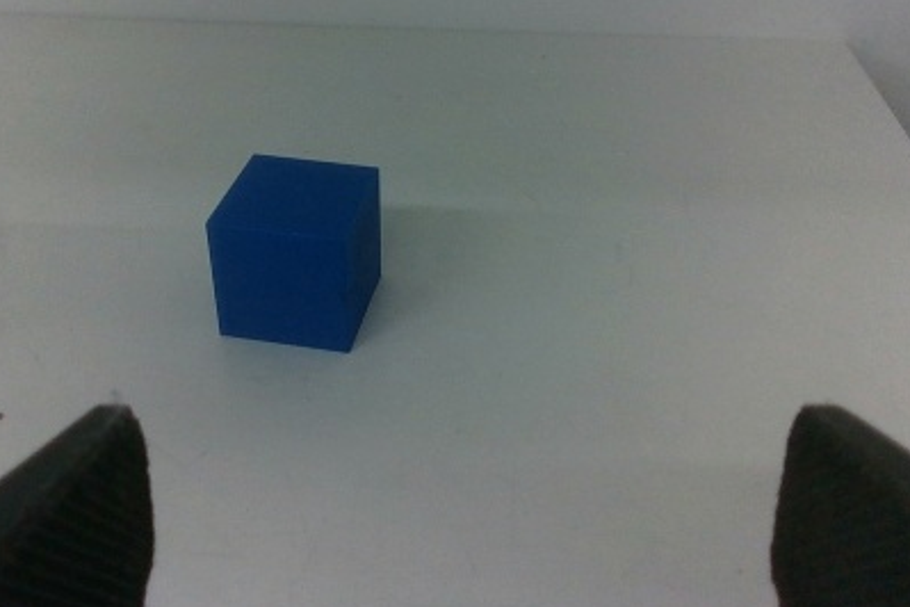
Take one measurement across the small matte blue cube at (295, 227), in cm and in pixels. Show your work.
Physical size ≈ 6.9 cm
Opposite edges: (283, 343), (303, 160)
Size in the image = √((303 - 283)² + (343 - 160)²) = 184 px
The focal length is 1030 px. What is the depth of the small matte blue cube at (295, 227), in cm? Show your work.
Distance from the camera = focal length · physical size / size in the image = 1030 · 6.9 / 184 = 38.6 cm
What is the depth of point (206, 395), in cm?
36.8
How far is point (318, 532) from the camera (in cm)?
32.1
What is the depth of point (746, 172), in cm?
50.5
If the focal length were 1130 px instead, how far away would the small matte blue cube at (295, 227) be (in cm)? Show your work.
Distance from the camera = focal length · physical size / size in the image = 1130 · 6.9 / 184 = 42.4 cm
